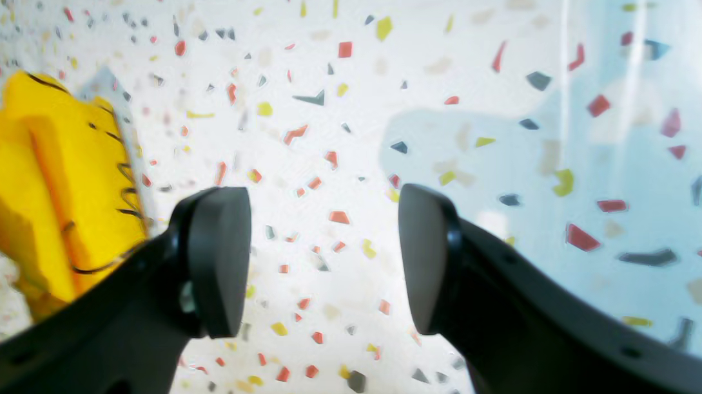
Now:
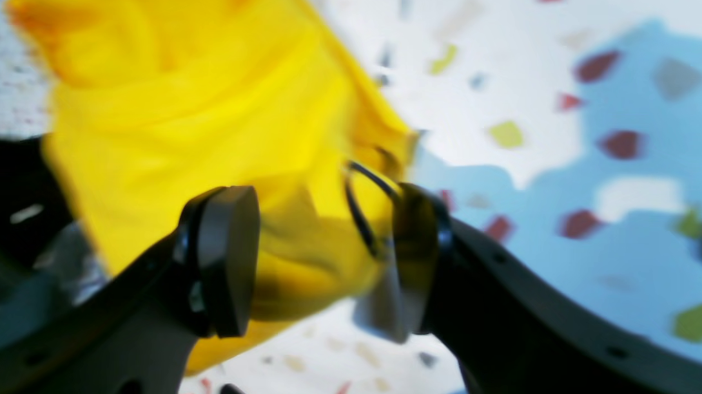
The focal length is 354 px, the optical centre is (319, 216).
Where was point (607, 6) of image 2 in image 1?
[289, 274]
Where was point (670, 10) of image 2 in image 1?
[308, 278]
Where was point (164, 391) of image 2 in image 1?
on the gripper
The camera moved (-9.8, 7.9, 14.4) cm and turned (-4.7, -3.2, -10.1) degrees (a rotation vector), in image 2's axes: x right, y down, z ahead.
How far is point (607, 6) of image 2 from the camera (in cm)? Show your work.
In image 1: (289, 274)
Lens distortion: small
Without the rotation = (289, 274) rotated by (4.7, 3.2, 10.1) degrees = (302, 240)
Disparity in x = 302 - 607 = -305 px
Pixels from centre = 302 - 319 = -17 px
Depth = (focal length * move right - pixels from centre * move ahead) / disparity = (354 * (-9.8) - (-17) * 14.4) / (-305) = (-3469.2 - (-244.8)) / (-305) = -3224.4 / (-305) = 10.6 cm
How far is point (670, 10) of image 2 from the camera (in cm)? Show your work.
In image 1: (308, 278)
Lens distortion: too large to triangulate
Depth by eye: about 9.7 cm
